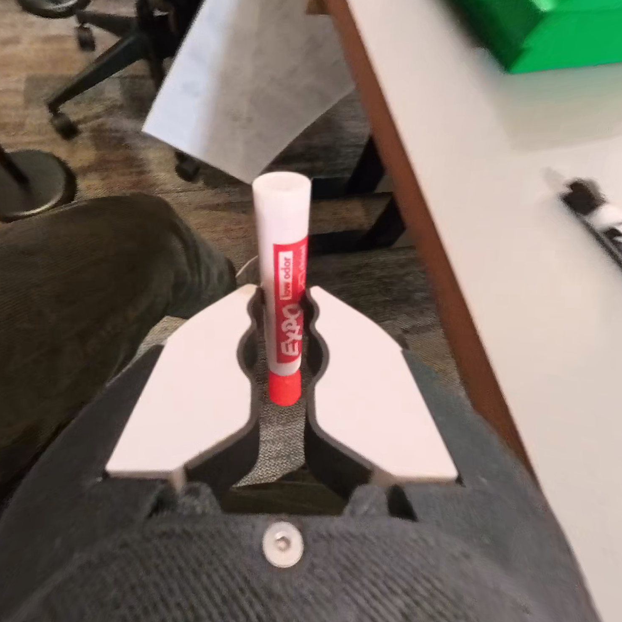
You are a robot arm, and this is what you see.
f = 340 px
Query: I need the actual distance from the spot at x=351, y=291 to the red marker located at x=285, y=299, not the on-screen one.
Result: 35 inches
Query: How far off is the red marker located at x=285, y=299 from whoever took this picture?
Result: 5 inches
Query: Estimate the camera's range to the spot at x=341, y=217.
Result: 43 inches
